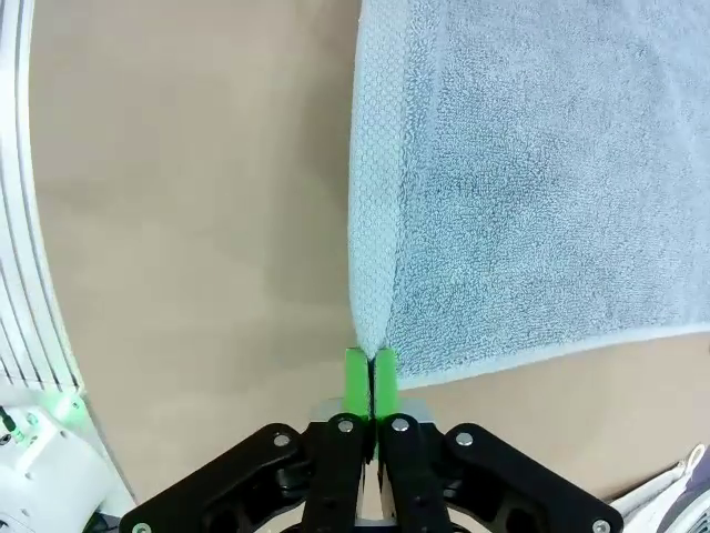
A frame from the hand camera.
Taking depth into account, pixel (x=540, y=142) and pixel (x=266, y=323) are 15.3 cm apart.
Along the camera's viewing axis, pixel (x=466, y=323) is 18.0 cm out.
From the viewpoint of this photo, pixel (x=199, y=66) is 14.5 cm away.
